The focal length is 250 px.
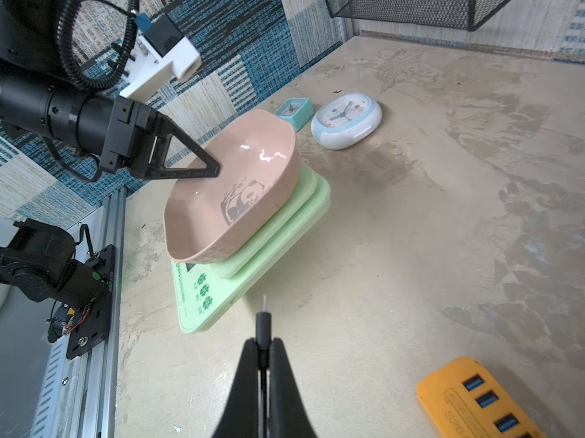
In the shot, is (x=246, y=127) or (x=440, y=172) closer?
(x=246, y=127)

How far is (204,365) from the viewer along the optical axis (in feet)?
0.919

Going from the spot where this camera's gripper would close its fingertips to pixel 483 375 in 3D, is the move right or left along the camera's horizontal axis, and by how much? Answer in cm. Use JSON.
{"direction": "right", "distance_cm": 14.1}

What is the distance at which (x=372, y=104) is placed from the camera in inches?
15.60

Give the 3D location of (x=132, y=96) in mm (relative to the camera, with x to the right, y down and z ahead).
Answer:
(-159, -113, 227)

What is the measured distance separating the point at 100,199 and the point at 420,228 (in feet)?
2.464

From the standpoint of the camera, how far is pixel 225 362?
0.902 feet

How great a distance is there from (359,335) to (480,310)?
0.104 m

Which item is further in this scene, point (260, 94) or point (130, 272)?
point (260, 94)

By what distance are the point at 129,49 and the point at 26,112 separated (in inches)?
4.20

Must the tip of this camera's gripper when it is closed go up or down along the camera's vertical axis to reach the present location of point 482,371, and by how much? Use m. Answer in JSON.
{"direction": "down", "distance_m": 0.050}

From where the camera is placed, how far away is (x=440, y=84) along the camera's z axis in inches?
16.68

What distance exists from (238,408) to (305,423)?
17mm

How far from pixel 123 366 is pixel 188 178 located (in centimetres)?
26.1

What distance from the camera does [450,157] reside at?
0.336 metres

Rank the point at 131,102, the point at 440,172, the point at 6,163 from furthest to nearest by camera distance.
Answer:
the point at 6,163 → the point at 440,172 → the point at 131,102

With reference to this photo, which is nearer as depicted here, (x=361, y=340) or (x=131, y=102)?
(x=131, y=102)

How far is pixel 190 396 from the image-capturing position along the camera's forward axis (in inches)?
10.42

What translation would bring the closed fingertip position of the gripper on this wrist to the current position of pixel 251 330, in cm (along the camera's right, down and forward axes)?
(-3.9, 7.3, 19.1)

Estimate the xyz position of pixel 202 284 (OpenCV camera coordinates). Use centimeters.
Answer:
(-8.8, 5.9, 23.1)

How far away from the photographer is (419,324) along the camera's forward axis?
241 millimetres

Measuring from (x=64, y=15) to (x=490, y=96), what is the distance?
1.622ft

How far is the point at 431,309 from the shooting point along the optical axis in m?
0.246

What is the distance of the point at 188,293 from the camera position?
9.22 inches

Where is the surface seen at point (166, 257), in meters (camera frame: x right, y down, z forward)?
(-0.222, 0.063, 0.410)

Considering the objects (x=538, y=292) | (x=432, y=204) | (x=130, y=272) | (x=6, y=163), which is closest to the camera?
(x=538, y=292)

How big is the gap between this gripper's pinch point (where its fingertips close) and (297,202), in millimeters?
124
